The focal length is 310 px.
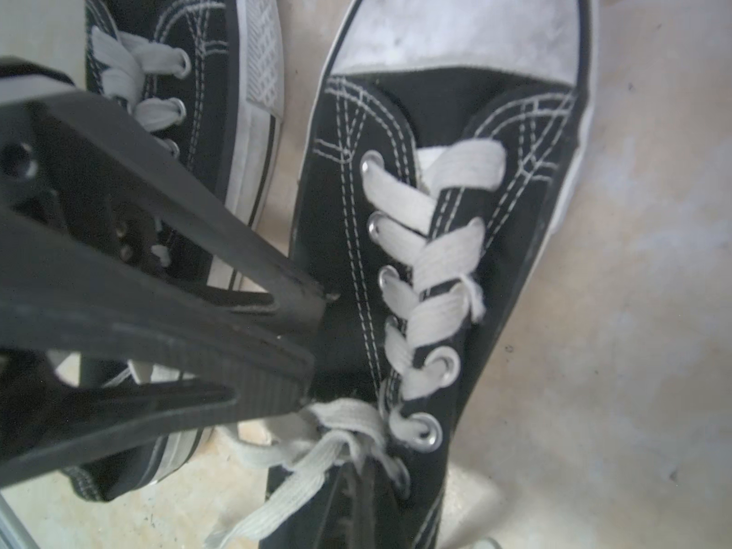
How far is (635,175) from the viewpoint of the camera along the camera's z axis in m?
0.100

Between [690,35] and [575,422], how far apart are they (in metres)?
0.118

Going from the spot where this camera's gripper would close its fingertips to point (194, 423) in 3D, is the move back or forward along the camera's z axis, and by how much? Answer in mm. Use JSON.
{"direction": "back", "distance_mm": 24}

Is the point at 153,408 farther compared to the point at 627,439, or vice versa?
the point at 627,439

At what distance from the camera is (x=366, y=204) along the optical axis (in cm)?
9.4

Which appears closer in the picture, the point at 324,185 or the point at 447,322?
the point at 447,322

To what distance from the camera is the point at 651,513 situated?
99 millimetres

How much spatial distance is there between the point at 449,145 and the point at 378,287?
0.135ft

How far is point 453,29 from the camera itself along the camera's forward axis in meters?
0.080

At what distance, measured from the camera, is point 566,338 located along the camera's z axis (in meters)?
0.107

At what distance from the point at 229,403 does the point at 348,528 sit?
36mm

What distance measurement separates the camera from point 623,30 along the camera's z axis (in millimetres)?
102

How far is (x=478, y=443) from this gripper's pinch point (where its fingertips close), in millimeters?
49

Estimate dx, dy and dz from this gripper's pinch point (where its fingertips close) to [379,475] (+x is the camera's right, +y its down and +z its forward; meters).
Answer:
(0.004, -0.004, -0.012)

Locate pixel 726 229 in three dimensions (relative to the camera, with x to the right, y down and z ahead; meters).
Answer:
(0.108, -0.012, 0.093)

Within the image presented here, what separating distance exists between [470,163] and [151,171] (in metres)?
0.072

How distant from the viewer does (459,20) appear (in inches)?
3.15

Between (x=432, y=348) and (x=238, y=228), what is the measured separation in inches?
2.16

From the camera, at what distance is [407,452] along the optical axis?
3.09 inches

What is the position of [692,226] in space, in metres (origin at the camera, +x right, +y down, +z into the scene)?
(0.100, -0.014, 0.096)

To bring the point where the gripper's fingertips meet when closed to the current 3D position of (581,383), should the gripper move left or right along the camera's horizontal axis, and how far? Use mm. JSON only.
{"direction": "right", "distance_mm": 74}

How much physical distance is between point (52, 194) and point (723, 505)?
0.195 m

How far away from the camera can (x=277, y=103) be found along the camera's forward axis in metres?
0.135

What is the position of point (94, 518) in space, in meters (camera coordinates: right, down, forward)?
(-0.176, 0.147, 0.190)
